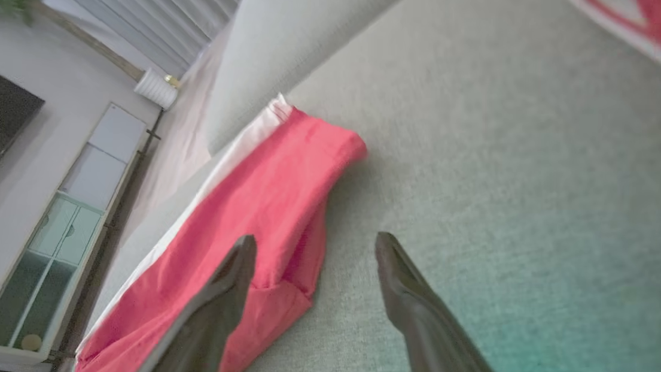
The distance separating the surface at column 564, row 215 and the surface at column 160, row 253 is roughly 0.283 meters.
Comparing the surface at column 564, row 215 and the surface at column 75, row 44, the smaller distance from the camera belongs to the surface at column 564, row 215.
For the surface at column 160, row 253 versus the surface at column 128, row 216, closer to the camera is the surface at column 160, row 253.
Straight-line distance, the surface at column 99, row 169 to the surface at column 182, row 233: 2.508 meters.
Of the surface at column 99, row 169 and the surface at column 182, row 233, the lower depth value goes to the surface at column 182, row 233.
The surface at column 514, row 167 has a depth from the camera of 0.130 meters.
